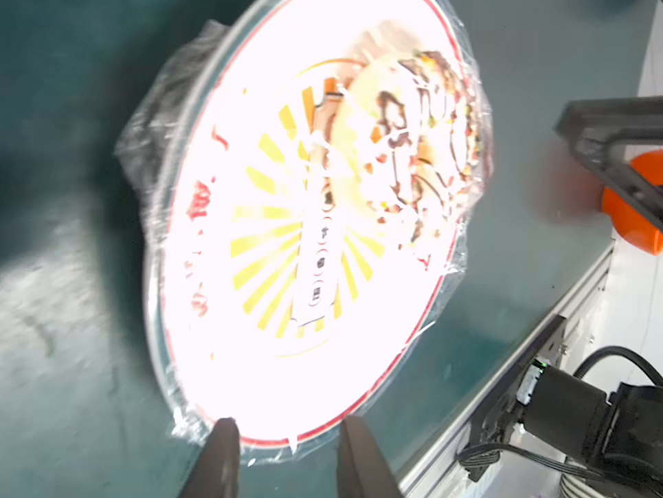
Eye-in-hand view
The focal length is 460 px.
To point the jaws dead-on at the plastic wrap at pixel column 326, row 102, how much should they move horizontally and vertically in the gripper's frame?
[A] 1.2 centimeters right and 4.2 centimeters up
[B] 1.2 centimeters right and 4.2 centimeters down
A

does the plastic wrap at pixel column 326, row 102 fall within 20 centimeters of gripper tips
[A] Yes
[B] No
A

